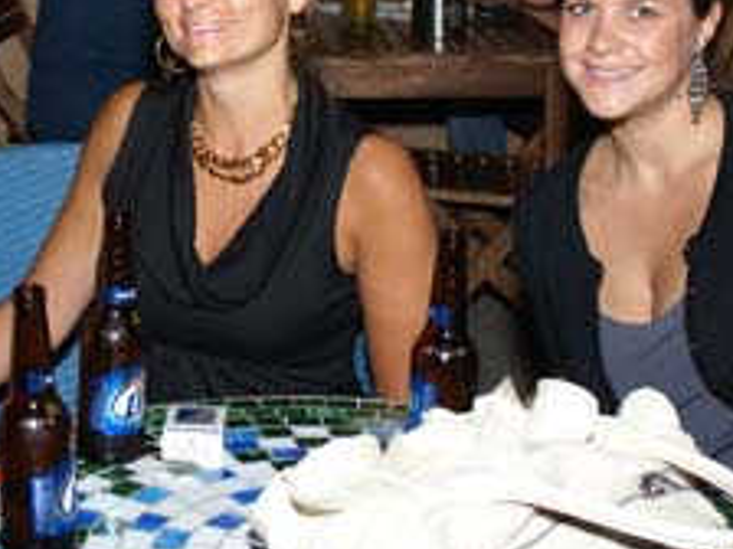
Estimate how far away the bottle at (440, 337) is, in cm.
164.0
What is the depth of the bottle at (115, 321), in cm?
165.0
